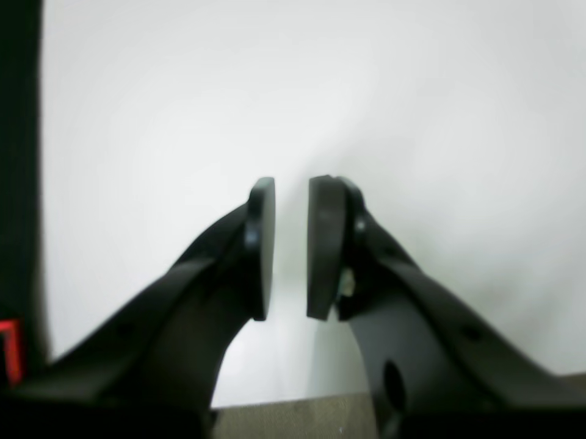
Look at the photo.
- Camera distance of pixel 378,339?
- 8.4 cm
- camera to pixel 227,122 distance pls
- 20.8 cm
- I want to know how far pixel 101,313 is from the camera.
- 19.7 cm
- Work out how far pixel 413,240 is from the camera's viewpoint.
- 19.8 cm
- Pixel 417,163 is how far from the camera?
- 20.2 cm
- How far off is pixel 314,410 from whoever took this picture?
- 18.9 cm
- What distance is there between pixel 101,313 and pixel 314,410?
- 13.6 cm
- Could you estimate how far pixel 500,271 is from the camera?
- 19.6 cm
